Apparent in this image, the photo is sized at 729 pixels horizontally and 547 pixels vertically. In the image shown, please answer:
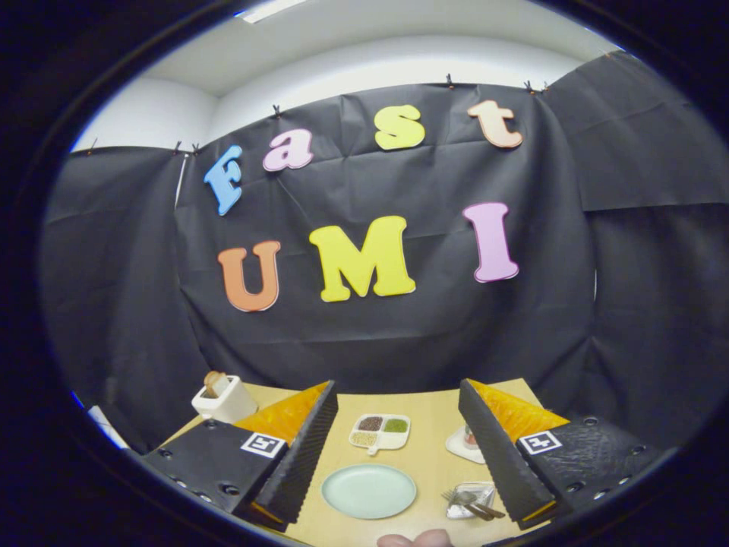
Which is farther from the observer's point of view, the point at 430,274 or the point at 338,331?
the point at 338,331

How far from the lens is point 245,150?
0.88 m

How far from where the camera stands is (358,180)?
0.81m

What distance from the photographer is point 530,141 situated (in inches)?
25.67

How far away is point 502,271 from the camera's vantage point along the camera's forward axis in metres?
0.75

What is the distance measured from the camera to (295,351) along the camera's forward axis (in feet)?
2.96

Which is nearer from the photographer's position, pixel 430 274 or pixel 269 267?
pixel 430 274

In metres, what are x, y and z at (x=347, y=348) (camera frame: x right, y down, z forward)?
(-0.070, 0.314, 0.864)

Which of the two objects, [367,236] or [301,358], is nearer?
[367,236]

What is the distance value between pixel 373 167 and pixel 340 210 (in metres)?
0.21

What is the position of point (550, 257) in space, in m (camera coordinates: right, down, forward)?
(0.655, -0.069, 0.688)

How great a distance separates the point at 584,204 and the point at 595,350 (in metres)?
0.67

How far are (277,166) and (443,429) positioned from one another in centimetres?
117.6

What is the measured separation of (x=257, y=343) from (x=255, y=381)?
25.0 cm

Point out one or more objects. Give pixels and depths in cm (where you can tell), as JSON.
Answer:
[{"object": "white toaster", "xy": [222, 399], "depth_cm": 48.8}, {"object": "wire cutlery holder", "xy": [468, 510]}, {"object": "small white dish", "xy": [459, 445], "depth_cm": 41.0}, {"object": "wooden table", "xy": [427, 464]}, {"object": "white divided dish", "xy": [380, 431], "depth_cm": 52.9}, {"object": "pale green plate", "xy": [369, 491]}]

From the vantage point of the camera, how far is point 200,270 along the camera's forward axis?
95.5 centimetres

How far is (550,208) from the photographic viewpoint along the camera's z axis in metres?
0.67

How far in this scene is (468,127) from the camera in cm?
72.0
